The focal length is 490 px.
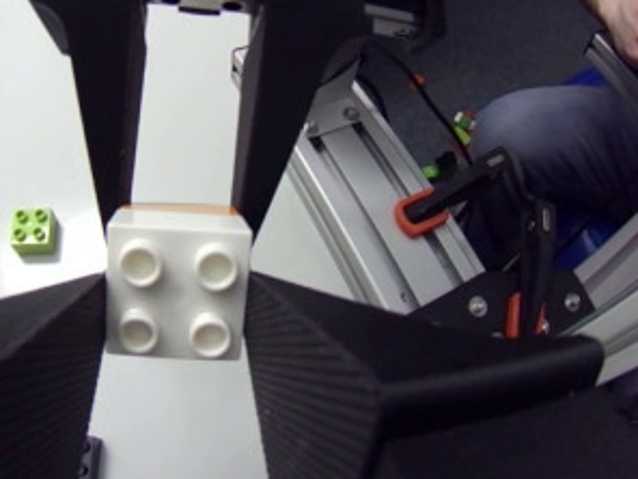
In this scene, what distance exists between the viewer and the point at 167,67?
17.27 inches

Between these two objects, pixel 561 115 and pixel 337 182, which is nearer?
pixel 337 182

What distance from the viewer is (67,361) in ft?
0.22

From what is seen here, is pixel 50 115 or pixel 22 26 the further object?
pixel 22 26

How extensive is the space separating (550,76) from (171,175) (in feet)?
5.74

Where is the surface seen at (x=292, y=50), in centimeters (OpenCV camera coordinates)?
(-0.6, -4.9, 12.4)

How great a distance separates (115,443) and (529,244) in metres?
0.31

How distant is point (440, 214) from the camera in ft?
1.15

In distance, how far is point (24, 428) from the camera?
0.151ft

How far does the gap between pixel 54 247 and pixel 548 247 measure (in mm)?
362

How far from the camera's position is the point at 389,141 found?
38.7 centimetres

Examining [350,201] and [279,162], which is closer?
[279,162]

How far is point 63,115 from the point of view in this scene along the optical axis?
39.2 centimetres

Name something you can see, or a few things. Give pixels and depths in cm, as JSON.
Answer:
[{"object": "white brick", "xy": [177, 277], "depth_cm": 10.2}]

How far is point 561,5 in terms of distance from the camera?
1970 millimetres

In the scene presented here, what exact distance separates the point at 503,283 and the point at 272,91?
10.51 inches

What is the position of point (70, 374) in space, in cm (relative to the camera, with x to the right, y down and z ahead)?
(-3.7, 2.3, 6.8)

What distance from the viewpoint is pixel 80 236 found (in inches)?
13.55
